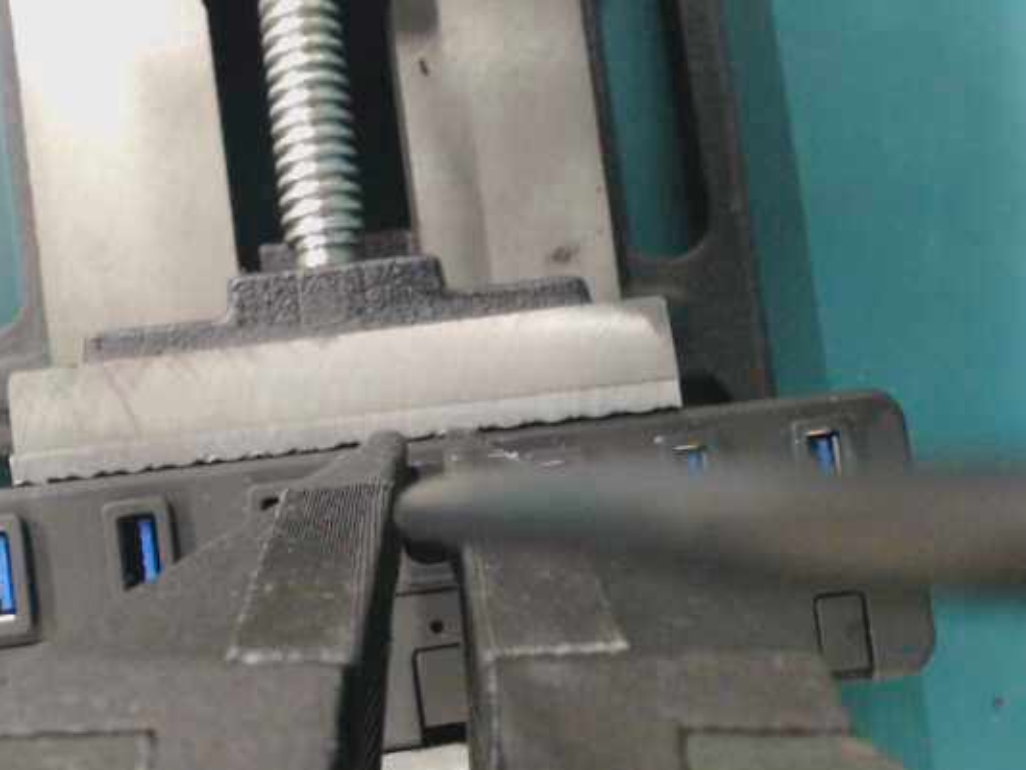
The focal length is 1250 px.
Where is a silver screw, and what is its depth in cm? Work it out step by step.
Pixel: (302, 39)
Edges: (274, 135), (352, 127)
Size in pixels = √((352 - 274)² + (135 - 127)²) = 78 px
True size ≈ 1.2 cm
Depth = focal length · true size / size in pixels = 1250 · 1.2 / 78 = 19.2 cm
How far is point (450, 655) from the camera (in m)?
0.181
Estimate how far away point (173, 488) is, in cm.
18.1
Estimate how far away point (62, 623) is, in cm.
18.1
